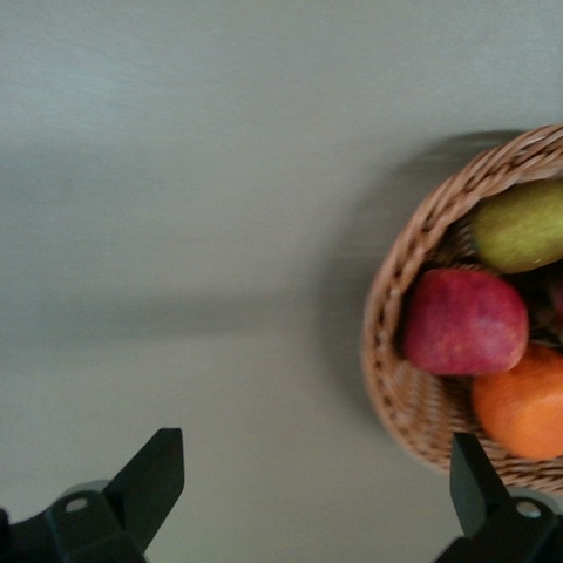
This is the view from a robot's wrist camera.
**Is it a move to the right to line the TCP up with the yellow-green fruit at pixel [526, 228]? (Y/N)**
Y.

**Is the yellow-green fruit at pixel [526, 228] beyond where the jaws end up after a 10 centimeters advance along their pointing direction? (Y/N)**
N.

**I'd like to know the vertical offset, gripper frame, from my fingers' line to the yellow-green fruit at pixel [526, 228].**
8.6 centimeters up.

